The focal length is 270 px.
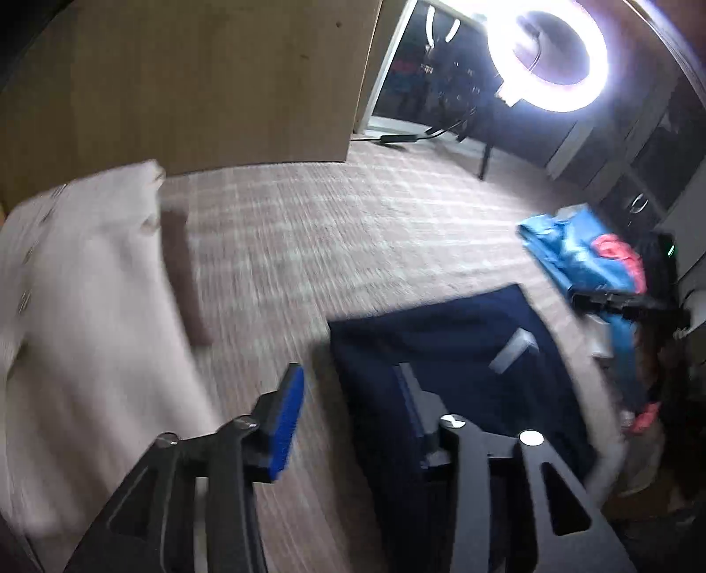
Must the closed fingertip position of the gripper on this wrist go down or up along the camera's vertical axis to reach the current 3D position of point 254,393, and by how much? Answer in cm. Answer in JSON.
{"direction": "down", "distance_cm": 3.2}

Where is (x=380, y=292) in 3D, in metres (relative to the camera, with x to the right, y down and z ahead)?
(0.028, -0.004, 0.253)

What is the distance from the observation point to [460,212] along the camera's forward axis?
1.243 feet

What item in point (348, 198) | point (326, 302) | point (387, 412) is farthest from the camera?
point (348, 198)

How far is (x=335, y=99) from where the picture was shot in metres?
0.291

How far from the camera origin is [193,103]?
0.745 ft

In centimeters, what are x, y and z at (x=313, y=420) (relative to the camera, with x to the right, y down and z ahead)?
(-2.6, 8.6, 17.6)

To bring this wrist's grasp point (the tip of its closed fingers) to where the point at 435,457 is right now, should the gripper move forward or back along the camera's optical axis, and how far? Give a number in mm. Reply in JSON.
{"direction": "back", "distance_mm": 67}

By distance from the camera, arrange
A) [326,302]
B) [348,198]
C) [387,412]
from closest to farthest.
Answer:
[387,412]
[326,302]
[348,198]

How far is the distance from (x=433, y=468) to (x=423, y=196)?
38.0 cm

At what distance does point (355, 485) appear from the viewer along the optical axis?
155 millimetres

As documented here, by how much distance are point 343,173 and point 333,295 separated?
208 mm

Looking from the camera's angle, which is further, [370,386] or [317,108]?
[317,108]

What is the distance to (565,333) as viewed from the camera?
30.5 cm

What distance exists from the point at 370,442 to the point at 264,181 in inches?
11.89

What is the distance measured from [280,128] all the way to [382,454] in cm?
37.1

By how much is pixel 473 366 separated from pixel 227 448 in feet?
0.644

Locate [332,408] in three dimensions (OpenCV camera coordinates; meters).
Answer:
(-0.013, 0.079, 0.184)

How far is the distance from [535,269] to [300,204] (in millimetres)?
369

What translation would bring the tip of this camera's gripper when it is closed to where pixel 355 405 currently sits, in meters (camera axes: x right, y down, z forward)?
(0.004, 0.040, 0.048)

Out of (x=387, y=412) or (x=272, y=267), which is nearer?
(x=387, y=412)

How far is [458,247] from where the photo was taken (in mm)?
328

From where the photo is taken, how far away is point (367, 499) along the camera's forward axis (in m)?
0.151

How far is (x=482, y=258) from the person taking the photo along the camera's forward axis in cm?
33.1

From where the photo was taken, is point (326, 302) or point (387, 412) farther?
point (326, 302)

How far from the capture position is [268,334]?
7.94 inches

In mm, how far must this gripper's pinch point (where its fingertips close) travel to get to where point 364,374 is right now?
56
